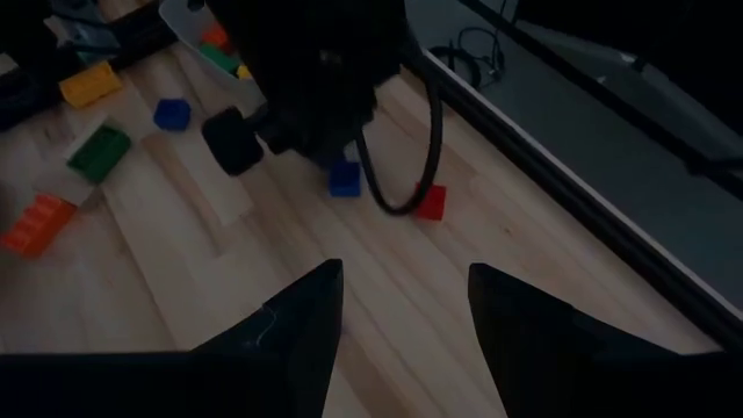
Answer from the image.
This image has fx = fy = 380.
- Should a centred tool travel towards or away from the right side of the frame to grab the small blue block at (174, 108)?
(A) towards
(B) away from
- B
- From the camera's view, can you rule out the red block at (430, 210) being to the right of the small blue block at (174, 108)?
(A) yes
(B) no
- B
